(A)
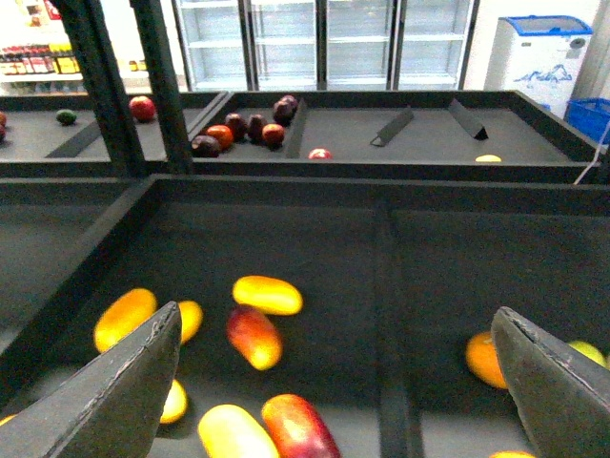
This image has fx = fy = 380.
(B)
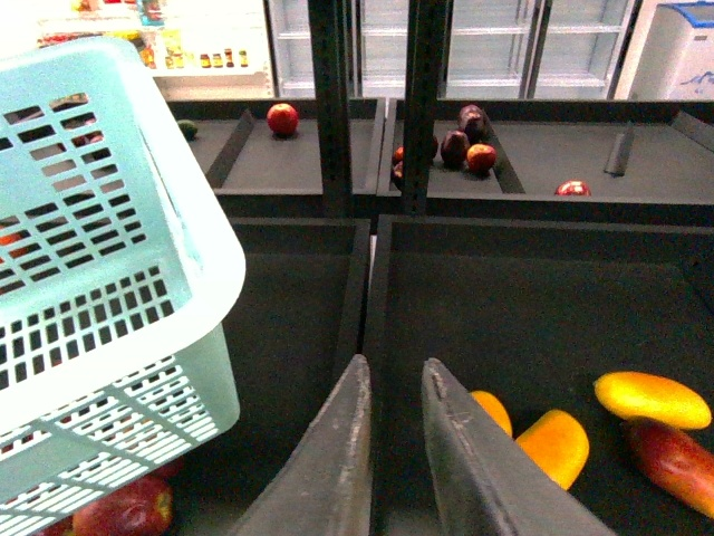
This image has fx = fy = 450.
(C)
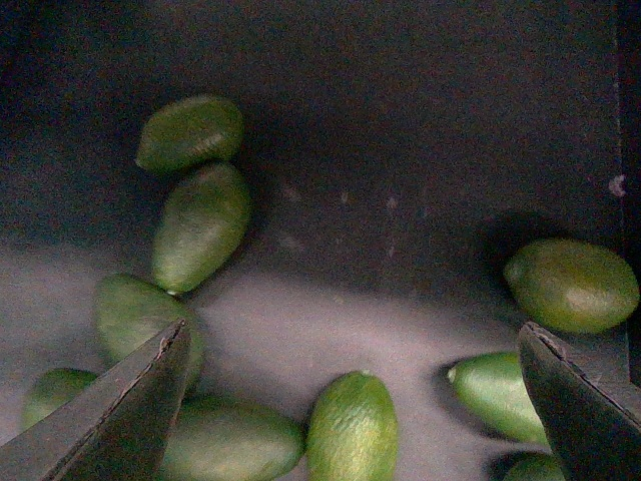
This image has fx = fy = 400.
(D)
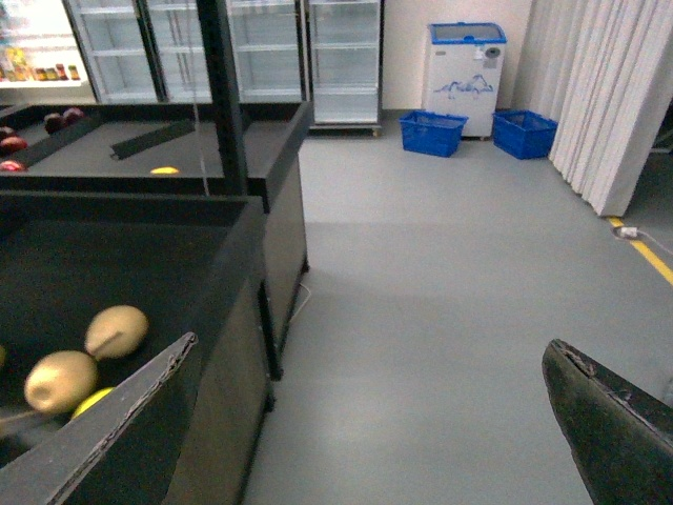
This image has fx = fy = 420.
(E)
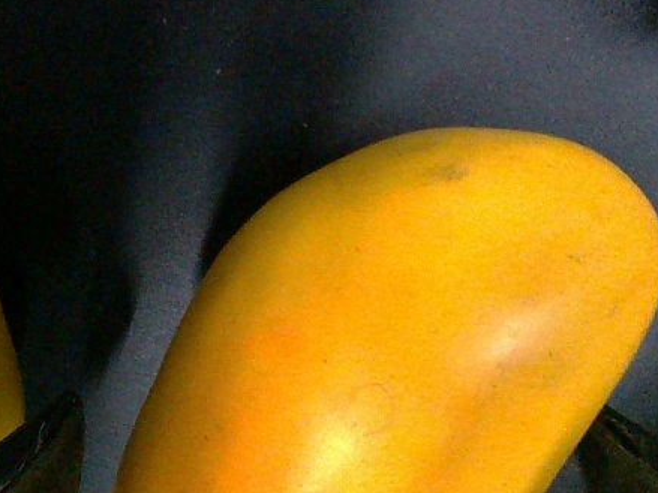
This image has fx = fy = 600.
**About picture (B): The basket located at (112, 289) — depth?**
about 0.428 m

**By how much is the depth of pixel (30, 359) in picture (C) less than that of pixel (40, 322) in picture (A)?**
0.297 m

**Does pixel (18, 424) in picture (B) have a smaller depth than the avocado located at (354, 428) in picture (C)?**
yes

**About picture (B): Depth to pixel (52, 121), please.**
about 0.330 m

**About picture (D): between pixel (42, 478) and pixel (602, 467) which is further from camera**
pixel (602, 467)

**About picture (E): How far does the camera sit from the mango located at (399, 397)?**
about 0.068 m

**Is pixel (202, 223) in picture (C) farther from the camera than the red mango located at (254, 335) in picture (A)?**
no

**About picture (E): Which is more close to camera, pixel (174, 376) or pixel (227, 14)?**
pixel (174, 376)

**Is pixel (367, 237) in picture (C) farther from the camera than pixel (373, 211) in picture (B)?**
no

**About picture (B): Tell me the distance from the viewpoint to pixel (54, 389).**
about 0.156 m

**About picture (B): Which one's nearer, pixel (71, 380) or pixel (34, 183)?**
pixel (71, 380)

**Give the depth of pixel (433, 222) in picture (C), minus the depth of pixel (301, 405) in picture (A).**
-0.130 m

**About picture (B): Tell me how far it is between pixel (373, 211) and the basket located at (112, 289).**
about 0.581 m

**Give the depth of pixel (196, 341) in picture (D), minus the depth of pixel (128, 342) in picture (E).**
-0.028 m

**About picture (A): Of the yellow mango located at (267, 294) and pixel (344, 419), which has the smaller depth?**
pixel (344, 419)

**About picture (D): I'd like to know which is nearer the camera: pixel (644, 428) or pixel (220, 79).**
pixel (644, 428)

